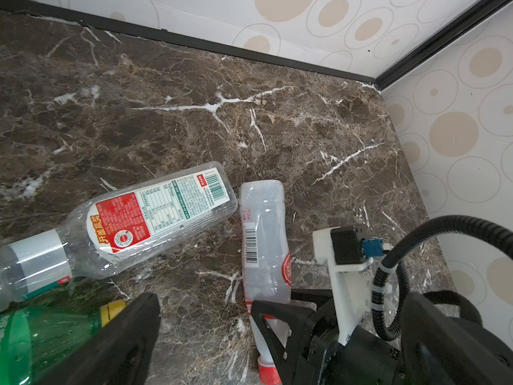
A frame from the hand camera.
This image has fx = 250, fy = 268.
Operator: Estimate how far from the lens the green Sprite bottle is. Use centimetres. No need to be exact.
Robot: 15
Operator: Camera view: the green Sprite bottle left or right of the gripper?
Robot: left
